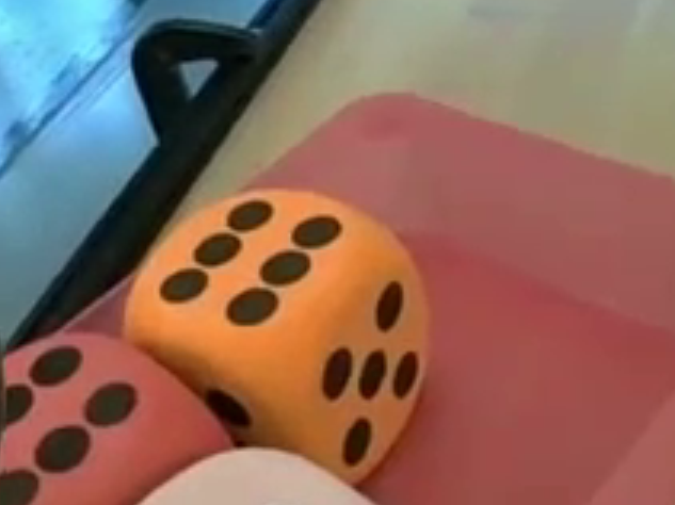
[INFO] the spot at (x=107, y=286)/the spot at (x=17, y=155) closer to camera: the spot at (x=107, y=286)
[INFO] the spot at (x=478, y=212)/the spot at (x=167, y=263) closer to camera: the spot at (x=167, y=263)
[INFO] the spot at (x=43, y=170)/the spot at (x=417, y=295) closer to camera: the spot at (x=417, y=295)
[INFO] sensor-to-spot at (x=491, y=234) distance: 453 mm
[INFO] 3D dist the spot at (x=107, y=286) to the spot at (x=491, y=234): 173 mm
[INFO] true distance the spot at (x=417, y=295) to the spot at (x=478, y=212): 102 mm
[INFO] Distance (the spot at (x=167, y=263), the spot at (x=43, y=170)): 1904 mm
